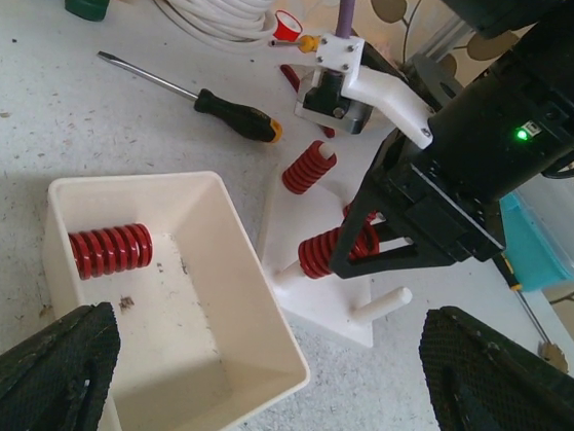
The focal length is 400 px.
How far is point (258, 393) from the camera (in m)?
0.234
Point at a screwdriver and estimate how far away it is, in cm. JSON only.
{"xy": [245, 119], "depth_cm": 41.8}
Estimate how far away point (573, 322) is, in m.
0.663
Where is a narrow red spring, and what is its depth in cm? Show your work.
Position in the image: (104, 251)
Opposite edges: (108, 229), (117, 272)
Size in pixels = √((117 − 108)² + (272 − 229)²) = 44 px
Real size ≈ 2.8 cm
Distance from the camera = focal length × real size / size in pixels = 400 × 2.8 / 44 = 25.5 cm
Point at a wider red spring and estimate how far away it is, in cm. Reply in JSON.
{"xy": [316, 250], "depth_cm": 26.3}
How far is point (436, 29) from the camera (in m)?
0.856
